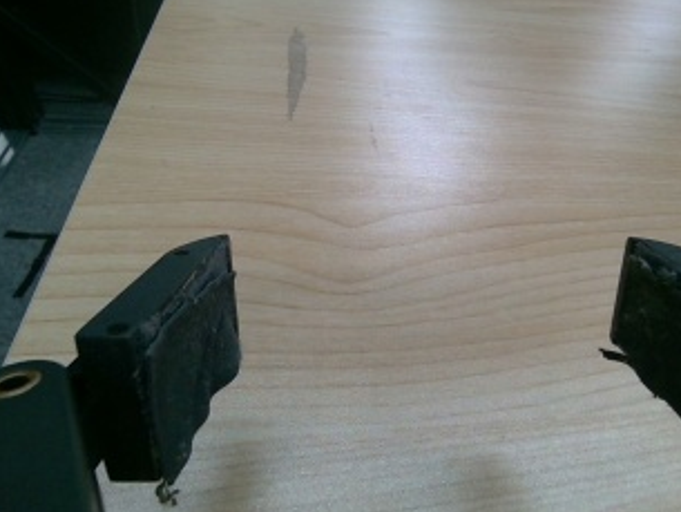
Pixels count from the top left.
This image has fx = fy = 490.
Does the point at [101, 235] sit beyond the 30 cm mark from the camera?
No
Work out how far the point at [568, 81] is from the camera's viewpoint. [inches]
10.1 in
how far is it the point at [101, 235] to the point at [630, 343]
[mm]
149 mm
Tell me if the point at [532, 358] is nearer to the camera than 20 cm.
Yes
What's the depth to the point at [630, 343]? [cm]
9.1 cm
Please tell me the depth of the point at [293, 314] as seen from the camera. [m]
0.142 m
